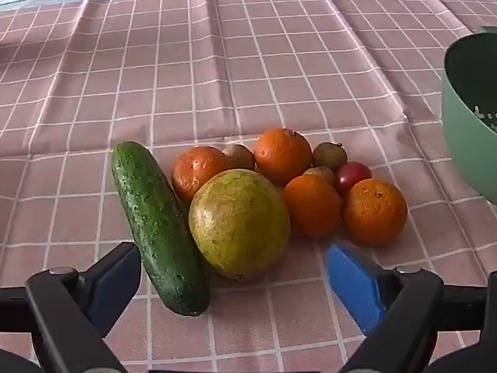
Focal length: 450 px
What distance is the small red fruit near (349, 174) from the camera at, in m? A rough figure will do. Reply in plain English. Seen from the camera, the small red fruit near (349, 174) lies at a depth of 0.32 metres.
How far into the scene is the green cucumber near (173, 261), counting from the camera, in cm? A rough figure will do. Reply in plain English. In camera coordinates, the green cucumber near (173, 261) has a depth of 26 centimetres.
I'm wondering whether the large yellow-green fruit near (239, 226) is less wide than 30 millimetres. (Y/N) N
